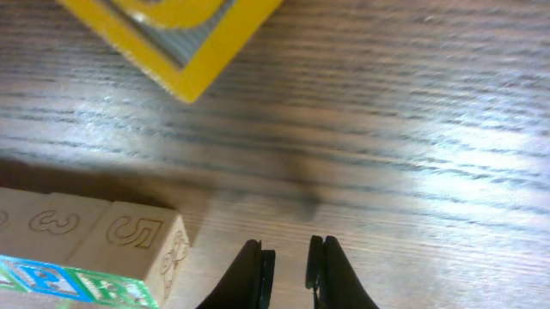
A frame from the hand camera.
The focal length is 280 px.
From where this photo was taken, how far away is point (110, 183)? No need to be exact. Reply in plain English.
Looks like 112 millimetres.
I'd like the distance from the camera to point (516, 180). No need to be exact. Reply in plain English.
That's 79 millimetres.
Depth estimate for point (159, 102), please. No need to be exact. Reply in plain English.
I'd say 84 millimetres.
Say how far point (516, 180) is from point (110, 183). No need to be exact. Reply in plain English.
About 139 millimetres apart.
